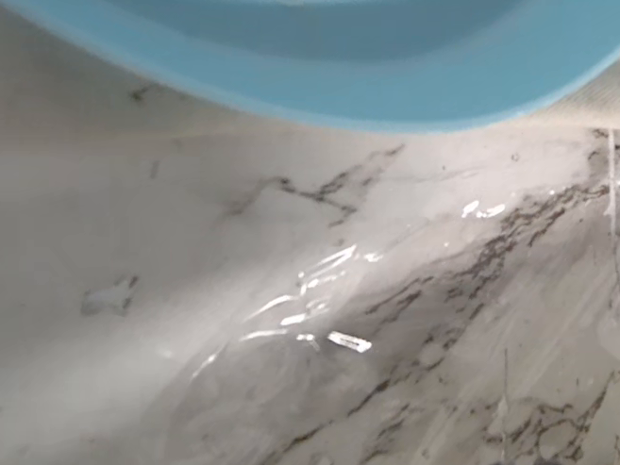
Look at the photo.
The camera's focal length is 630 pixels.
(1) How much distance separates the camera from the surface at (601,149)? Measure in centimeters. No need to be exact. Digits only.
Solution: 15
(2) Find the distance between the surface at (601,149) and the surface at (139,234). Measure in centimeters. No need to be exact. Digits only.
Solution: 11
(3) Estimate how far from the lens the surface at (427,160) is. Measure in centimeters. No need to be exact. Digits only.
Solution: 13
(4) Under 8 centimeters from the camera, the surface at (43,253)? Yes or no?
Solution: No.
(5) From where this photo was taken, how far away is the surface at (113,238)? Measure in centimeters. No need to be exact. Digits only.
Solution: 12
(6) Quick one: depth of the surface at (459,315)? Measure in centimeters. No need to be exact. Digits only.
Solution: 15
